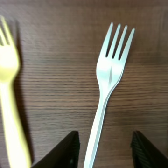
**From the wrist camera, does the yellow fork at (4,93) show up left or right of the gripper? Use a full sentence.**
Relative to the gripper, the yellow fork at (4,93) is on the left.

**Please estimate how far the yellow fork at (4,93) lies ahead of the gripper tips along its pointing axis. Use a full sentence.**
Along where the gripper points, the separation between its tips and the yellow fork at (4,93) is 5.3 centimeters.

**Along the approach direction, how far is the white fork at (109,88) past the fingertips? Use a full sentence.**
Projected onto the approach axis, the distance from the fingertips to the white fork at (109,88) comes to 6.6 centimeters.

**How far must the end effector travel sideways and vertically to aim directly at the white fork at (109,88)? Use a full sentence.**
To point right at the white fork at (109,88), I need to shift 0.3 centimeters right and 0.0 centimeters up.

